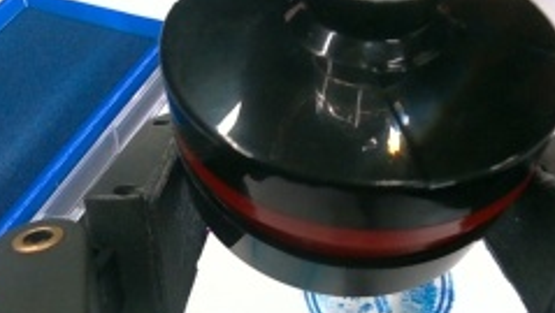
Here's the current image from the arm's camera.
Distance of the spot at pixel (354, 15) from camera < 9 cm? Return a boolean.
True
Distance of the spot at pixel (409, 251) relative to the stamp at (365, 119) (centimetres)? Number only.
1.8
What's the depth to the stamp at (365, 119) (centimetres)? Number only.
6.0
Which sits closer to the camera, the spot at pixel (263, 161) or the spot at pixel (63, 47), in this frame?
spot at pixel (263, 161)
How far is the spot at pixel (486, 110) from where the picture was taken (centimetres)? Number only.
6.0
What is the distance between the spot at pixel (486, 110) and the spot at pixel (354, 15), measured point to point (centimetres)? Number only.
2.0
